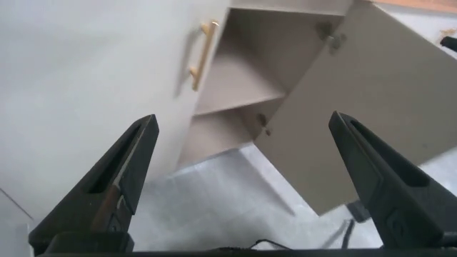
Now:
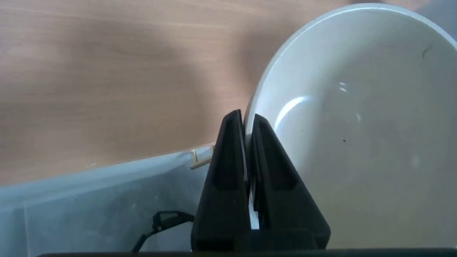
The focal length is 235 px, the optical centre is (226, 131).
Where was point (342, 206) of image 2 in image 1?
out of view
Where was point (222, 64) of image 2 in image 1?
out of view
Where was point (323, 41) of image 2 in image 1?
out of view
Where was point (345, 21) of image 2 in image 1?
out of view
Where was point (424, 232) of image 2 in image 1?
out of view
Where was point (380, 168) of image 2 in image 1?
out of view
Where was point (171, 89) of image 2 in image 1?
out of view
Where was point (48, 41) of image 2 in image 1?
out of view
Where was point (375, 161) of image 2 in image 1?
out of view
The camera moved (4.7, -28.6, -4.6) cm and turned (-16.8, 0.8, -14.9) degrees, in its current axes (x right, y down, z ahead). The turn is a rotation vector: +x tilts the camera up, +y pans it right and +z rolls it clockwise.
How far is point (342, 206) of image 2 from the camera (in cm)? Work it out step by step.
Same point in image 1: out of view, so can't triangulate
Depth by eye ≈ 15.1 cm
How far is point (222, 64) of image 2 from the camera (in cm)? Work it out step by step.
Same point in image 1: out of view, so can't triangulate
Depth by eye ≈ 26.6 cm
